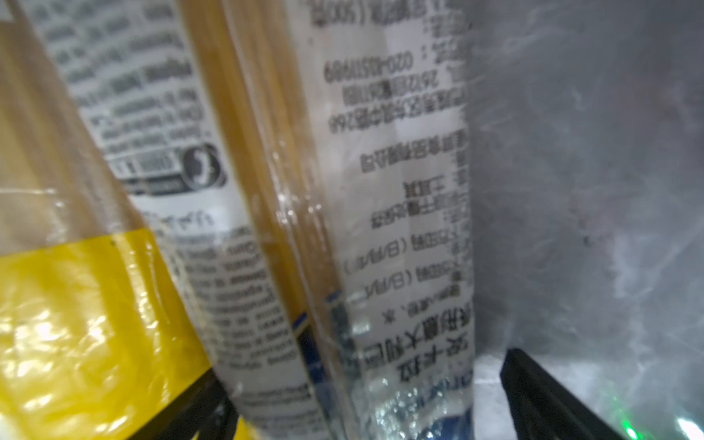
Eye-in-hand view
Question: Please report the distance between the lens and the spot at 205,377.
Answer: 8.2 centimeters

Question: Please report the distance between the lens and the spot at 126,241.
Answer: 8.7 centimeters

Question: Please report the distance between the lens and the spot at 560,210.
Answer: 7.6 centimeters

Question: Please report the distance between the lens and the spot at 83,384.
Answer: 8.9 centimeters

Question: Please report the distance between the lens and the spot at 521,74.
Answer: 6.5 centimeters

